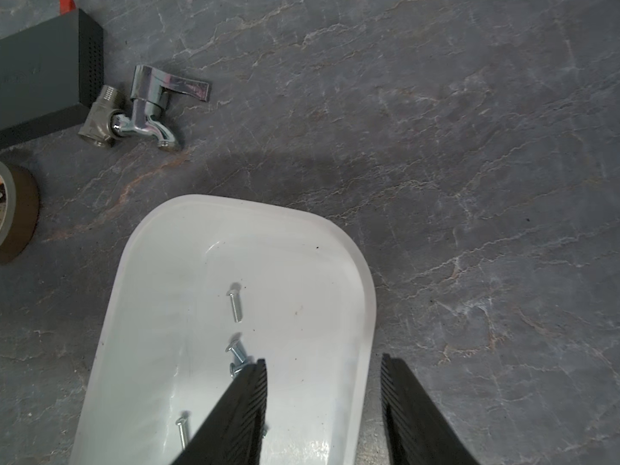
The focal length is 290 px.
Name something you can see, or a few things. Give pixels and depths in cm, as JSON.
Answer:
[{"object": "black case", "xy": [21, 84], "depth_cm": 30.0}]

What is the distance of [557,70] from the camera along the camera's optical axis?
200mm

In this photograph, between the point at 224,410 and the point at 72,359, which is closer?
the point at 224,410

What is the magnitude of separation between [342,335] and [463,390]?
0.087 metres

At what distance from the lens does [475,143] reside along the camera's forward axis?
208 millimetres

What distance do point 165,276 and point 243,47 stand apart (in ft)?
0.674

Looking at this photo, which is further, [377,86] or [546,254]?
[377,86]

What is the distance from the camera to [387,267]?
213mm

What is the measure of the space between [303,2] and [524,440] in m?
0.362

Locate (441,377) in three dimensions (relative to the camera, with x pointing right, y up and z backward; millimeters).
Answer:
(91, -92, -196)

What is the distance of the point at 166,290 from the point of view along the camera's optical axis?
0.222 metres

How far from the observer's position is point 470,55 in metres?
0.217

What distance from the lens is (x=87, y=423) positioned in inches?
7.19

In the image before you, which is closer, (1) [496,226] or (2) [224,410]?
(2) [224,410]

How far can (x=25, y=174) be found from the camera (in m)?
0.305

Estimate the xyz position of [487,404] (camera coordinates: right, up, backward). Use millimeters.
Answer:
(118, -105, -188)

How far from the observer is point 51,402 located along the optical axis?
0.271 metres

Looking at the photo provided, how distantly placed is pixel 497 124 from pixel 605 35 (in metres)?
0.098
